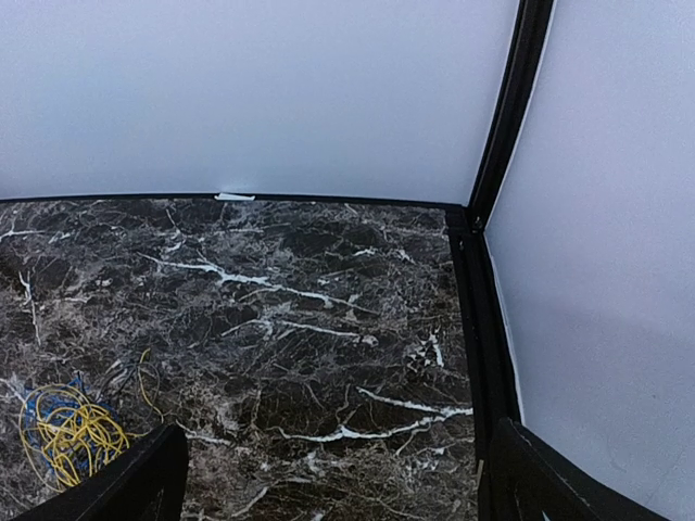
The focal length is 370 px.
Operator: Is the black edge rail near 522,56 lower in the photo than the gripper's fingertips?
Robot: No
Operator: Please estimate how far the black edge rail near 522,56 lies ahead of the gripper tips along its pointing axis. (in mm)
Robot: 361 mm
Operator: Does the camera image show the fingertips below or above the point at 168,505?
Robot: Above
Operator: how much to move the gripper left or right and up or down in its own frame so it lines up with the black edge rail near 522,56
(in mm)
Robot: Right by 215 mm, then up by 151 mm
